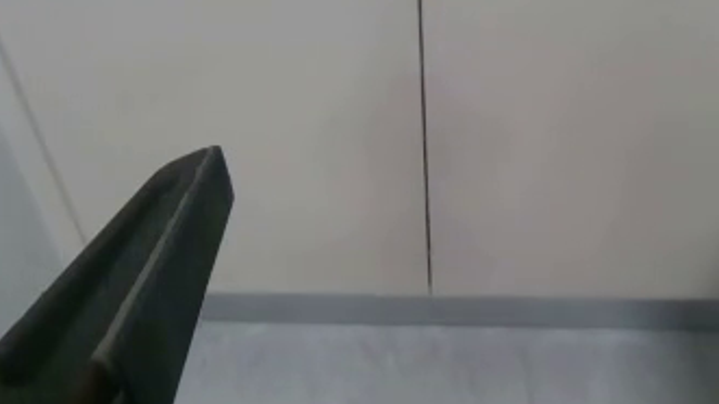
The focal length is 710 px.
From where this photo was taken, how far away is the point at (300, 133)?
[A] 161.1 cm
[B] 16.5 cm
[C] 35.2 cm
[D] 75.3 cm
[D]
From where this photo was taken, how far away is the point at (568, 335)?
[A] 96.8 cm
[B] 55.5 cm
[A]
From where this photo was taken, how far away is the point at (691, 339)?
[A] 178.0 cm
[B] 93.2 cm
[B]
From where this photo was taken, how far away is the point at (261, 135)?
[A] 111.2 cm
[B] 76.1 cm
[B]
